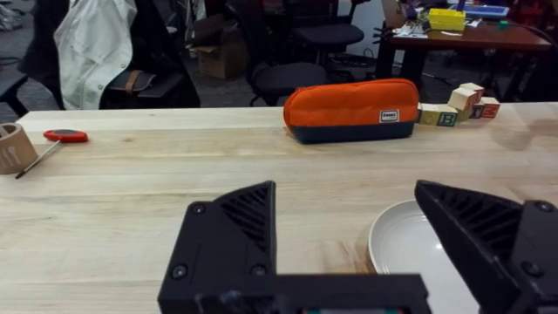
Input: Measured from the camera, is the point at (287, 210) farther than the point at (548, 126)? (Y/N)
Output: N
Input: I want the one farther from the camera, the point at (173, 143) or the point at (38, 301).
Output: point at (173, 143)
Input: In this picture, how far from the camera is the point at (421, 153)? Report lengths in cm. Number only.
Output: 52.6
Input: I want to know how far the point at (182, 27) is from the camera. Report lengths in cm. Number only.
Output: 297.9
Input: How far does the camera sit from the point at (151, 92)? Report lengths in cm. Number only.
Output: 114.6
